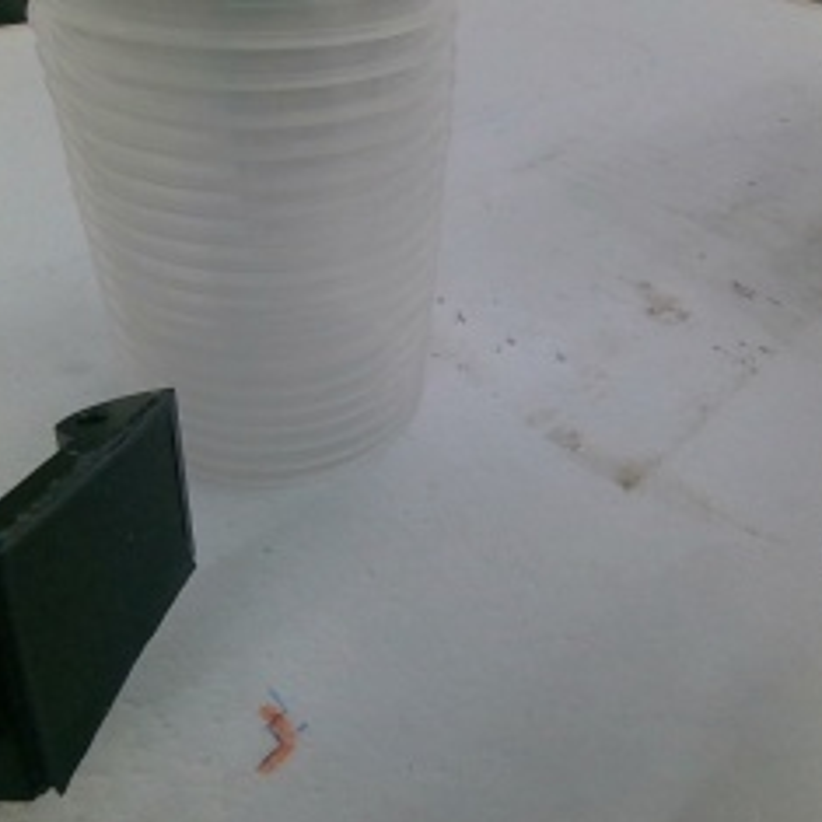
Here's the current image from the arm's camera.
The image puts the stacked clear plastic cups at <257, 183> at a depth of 119 millimetres.
